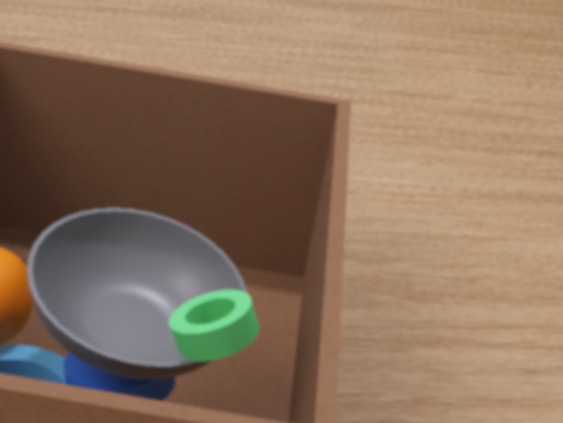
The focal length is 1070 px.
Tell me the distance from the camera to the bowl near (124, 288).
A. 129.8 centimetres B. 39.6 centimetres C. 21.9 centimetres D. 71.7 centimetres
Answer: D
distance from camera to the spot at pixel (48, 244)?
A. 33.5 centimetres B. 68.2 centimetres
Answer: B
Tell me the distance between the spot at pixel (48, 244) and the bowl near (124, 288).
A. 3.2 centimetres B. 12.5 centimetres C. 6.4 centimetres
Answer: C
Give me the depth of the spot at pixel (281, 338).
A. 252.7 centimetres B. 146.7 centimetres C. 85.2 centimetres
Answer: C
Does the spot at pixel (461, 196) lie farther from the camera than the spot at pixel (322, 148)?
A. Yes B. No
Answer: A
